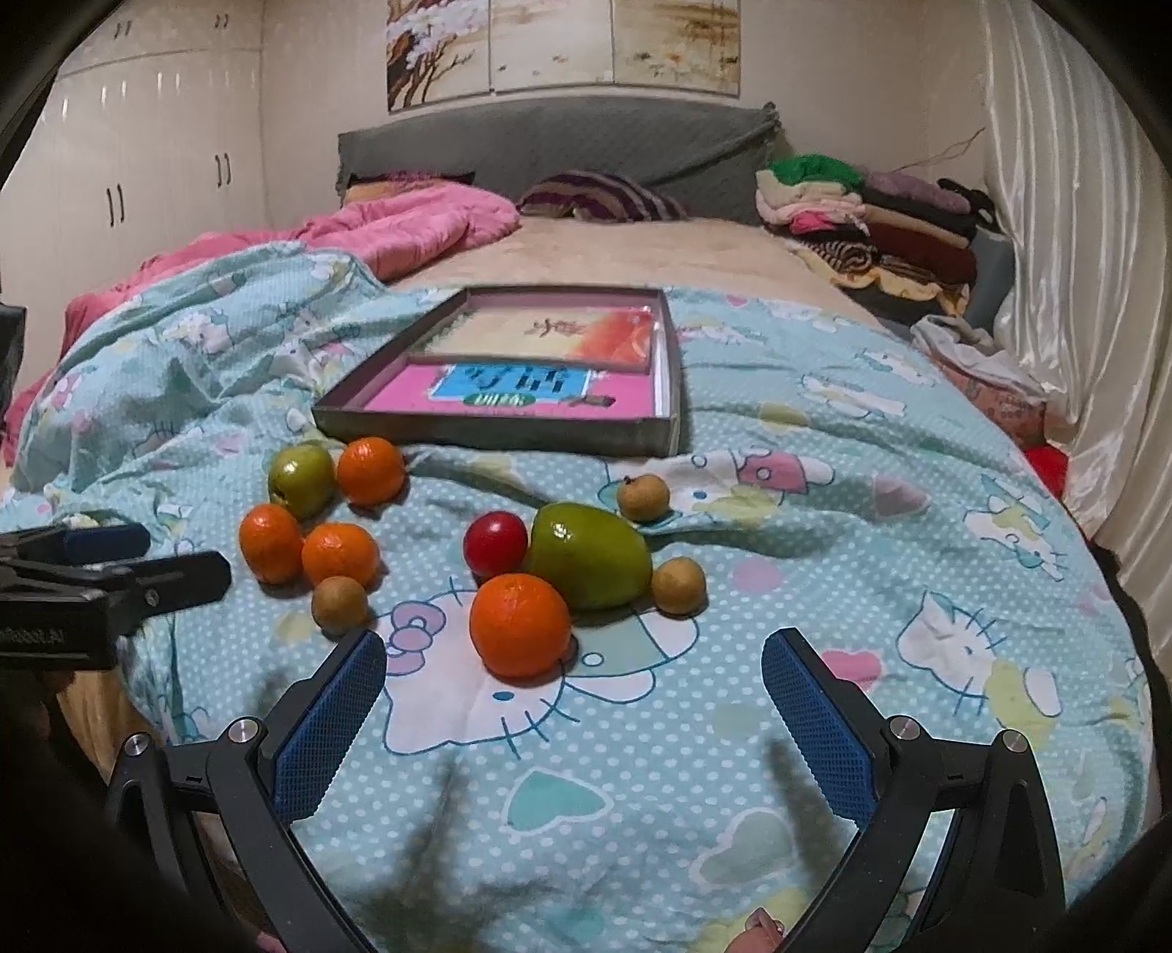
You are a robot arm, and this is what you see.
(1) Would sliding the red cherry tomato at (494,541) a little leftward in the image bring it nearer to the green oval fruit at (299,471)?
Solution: yes
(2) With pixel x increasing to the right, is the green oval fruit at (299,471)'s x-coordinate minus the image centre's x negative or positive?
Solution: negative
